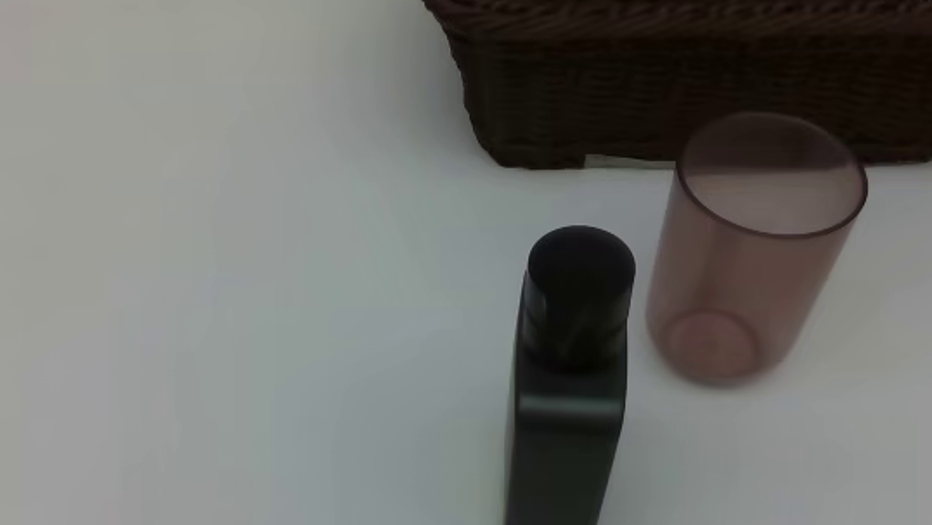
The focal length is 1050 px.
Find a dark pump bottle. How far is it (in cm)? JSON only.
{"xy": [572, 321], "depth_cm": 29.8}
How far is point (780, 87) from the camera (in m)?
0.46
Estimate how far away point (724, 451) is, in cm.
41.6
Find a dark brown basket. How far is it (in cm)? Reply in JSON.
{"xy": [581, 64], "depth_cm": 44.5}
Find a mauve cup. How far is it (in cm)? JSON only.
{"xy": [770, 194], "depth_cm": 40.0}
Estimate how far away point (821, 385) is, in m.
0.43
